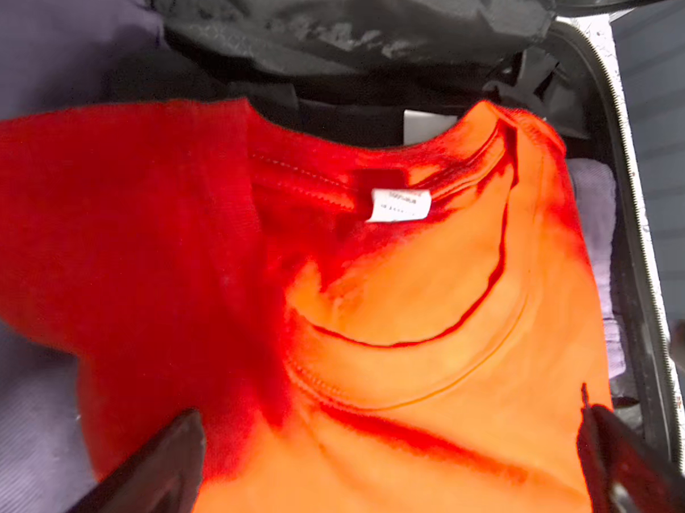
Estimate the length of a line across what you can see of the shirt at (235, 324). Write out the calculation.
Physical size ~ 25.9 cm
Edges: (11, 324), (601, 324)
Apparent size = 601 - 11 = 590 px
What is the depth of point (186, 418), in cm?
8.8
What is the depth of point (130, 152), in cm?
11.7
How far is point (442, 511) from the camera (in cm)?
15.4
